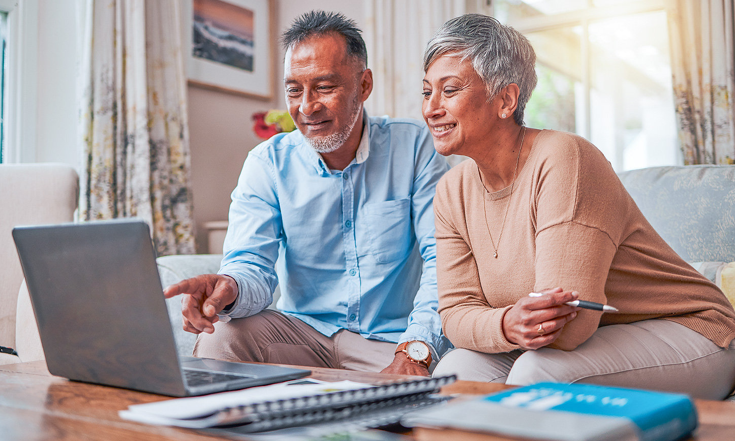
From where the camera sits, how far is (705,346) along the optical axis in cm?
110

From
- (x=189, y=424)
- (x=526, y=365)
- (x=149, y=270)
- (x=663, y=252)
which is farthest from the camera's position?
(x=663, y=252)

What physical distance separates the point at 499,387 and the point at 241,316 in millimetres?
764

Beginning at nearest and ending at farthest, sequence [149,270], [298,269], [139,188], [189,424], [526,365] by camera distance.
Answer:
[189,424] < [149,270] < [526,365] < [298,269] < [139,188]

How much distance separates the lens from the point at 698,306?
3.74 ft

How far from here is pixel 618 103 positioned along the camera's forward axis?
341 cm

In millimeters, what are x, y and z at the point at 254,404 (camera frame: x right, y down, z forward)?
(-104, 169, 558)

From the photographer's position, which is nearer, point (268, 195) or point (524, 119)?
point (524, 119)

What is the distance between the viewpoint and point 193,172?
3.32 meters

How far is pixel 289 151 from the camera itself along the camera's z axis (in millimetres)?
1670

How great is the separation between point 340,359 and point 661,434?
1.12 metres

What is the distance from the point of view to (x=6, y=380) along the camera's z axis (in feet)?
2.97

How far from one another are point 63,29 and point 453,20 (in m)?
2.22

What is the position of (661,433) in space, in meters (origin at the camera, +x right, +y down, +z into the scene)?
(0.23, 0.17, 0.47)

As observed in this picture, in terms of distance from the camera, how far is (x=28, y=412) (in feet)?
2.26

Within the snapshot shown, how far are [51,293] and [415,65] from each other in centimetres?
286

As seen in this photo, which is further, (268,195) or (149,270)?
(268,195)

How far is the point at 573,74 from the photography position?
139 inches

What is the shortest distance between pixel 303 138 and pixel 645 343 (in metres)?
1.01

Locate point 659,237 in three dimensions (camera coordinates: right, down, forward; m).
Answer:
(0.57, 0.03, 1.19)

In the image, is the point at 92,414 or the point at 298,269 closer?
the point at 92,414

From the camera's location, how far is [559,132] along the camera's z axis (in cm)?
117

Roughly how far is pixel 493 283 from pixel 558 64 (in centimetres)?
270
